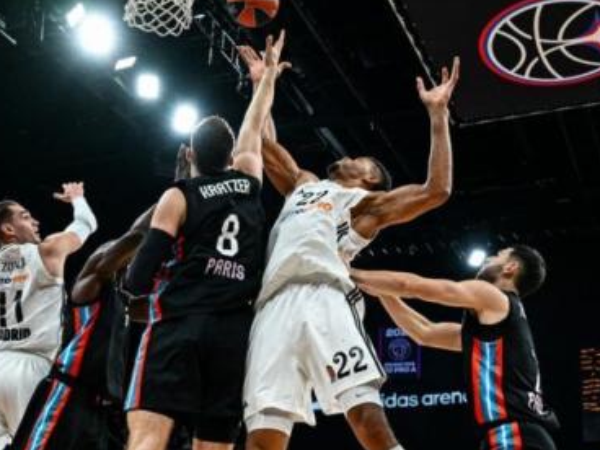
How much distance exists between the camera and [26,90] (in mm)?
17342

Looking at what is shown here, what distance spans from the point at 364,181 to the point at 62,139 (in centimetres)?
1450

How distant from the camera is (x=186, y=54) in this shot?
1617 cm

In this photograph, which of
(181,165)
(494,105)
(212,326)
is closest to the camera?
(212,326)

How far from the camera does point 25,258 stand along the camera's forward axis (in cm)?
542

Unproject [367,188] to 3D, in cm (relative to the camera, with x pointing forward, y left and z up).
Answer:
(526, -32, 18)

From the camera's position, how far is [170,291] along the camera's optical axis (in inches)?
169

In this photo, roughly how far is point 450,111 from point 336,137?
21.4 ft

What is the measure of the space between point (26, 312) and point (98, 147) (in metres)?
14.1

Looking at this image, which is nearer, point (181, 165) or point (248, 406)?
point (248, 406)

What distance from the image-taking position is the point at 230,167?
480 cm

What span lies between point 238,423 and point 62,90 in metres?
13.9

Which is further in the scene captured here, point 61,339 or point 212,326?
point 61,339

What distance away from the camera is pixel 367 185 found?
5250 mm

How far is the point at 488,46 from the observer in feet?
34.8

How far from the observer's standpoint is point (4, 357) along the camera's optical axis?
17.4 feet

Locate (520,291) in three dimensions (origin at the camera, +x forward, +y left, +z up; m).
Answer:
(5.51, -1.10, -0.33)

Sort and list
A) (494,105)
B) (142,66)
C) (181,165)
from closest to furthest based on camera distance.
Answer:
1. (181,165)
2. (494,105)
3. (142,66)

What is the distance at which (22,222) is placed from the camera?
5719mm

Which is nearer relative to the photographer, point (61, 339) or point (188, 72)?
point (61, 339)

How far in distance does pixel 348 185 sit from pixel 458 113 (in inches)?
275

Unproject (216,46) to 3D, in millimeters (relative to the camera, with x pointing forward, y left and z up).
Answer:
(15242, 1172, 2489)

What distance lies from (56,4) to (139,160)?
20.2ft
